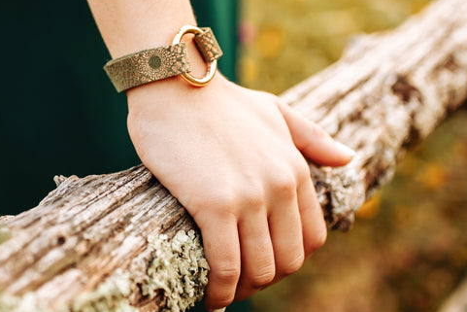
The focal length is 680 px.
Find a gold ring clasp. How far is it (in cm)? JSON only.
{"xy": [209, 64], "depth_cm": 36.9}
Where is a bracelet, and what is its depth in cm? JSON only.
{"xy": [165, 61], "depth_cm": 35.2}
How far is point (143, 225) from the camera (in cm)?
33.4
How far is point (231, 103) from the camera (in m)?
0.365
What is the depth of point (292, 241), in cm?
36.3
